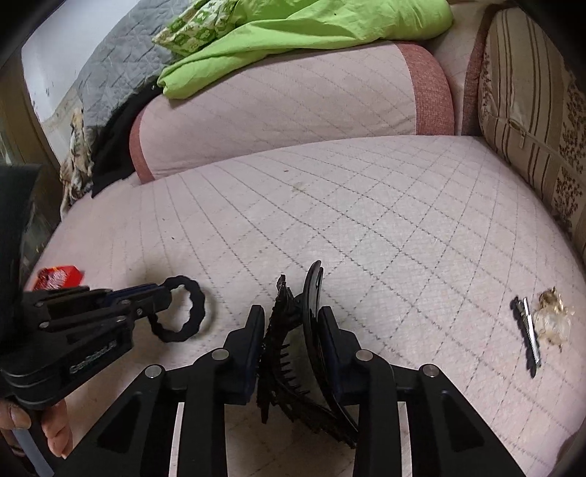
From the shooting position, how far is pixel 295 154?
0.340 meters

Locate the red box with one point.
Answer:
(58,276)

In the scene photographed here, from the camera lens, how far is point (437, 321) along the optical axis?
0.124 metres

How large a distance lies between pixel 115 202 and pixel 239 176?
1.339ft

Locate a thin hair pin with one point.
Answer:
(529, 331)

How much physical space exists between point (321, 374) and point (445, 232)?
164mm

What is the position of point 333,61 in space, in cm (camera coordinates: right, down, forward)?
(7.9, -34.4, 29.0)

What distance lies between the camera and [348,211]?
0.213m

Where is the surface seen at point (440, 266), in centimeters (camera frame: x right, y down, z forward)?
(11.9, 1.1, 14.9)

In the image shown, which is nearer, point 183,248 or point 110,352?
point 110,352

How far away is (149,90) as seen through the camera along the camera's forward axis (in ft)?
1.415

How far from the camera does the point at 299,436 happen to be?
0.101 metres

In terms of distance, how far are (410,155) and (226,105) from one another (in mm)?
342

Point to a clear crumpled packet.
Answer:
(553,319)

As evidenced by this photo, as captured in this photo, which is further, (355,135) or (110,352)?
(355,135)

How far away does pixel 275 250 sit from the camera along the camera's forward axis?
20.4cm

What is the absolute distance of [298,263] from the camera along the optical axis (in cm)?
18.7

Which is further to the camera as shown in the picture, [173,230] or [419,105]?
[419,105]

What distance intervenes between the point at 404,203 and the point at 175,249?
258mm

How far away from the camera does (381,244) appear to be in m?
0.176
